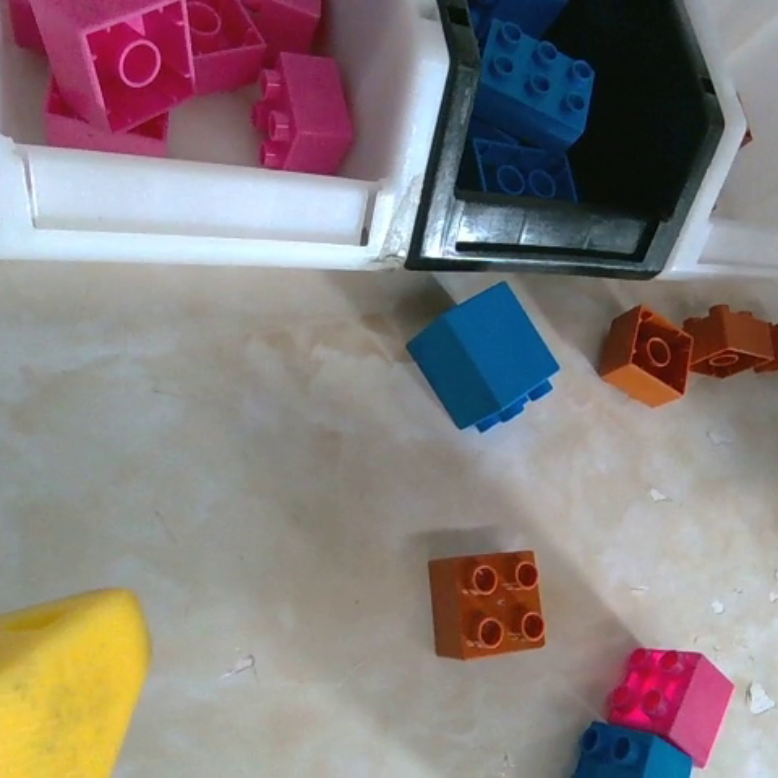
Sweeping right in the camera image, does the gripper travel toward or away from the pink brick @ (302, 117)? away from
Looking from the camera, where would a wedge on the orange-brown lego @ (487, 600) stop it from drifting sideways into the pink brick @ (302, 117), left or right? left
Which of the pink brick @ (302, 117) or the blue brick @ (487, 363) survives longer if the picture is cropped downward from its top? the blue brick
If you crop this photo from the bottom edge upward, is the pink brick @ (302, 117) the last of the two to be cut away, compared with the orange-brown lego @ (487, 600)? yes
